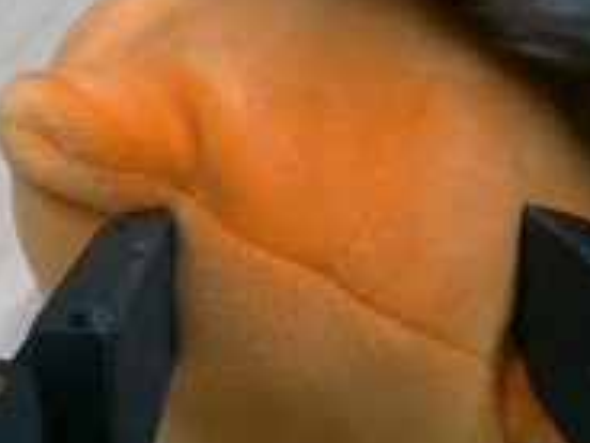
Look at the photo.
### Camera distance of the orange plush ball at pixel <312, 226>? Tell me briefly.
Depth: 8.9 cm.

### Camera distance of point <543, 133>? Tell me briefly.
Depth: 9.7 cm.

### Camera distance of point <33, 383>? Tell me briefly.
Depth: 6.6 cm.

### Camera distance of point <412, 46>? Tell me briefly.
Depth: 9.5 cm.

